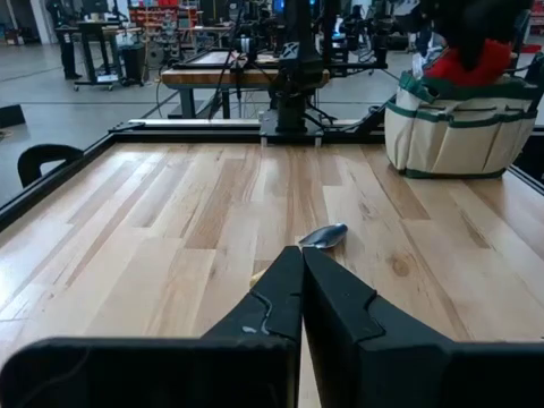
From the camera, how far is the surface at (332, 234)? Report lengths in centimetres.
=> about 42 centimetres
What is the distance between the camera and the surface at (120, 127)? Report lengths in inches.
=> about 31 inches
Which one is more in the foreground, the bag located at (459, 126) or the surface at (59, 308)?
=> the surface at (59, 308)
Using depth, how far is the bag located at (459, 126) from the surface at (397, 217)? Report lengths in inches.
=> about 7 inches
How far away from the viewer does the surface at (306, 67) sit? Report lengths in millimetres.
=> about 675 millimetres
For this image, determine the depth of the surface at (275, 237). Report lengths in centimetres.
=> about 44 centimetres
